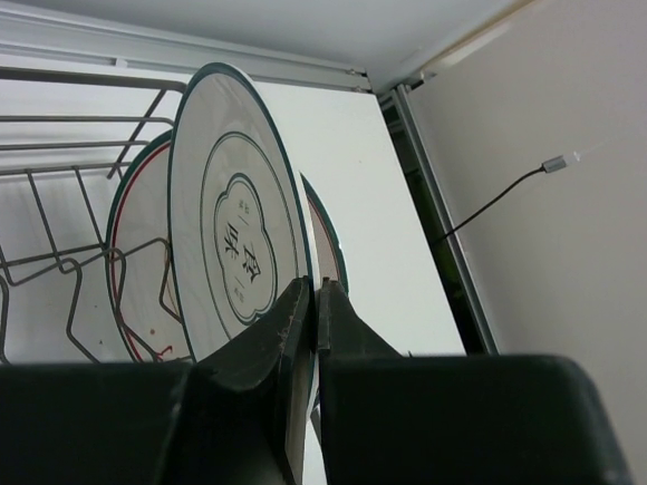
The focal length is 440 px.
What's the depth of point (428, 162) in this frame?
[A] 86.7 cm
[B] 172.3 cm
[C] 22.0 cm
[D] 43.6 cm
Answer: A
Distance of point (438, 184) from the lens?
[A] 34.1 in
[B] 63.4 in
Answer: A
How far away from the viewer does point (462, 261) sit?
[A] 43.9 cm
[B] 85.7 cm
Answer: B
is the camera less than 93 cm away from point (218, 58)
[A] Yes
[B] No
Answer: A
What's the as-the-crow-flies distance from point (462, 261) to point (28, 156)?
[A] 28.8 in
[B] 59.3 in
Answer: A
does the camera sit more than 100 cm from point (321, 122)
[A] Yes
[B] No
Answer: B
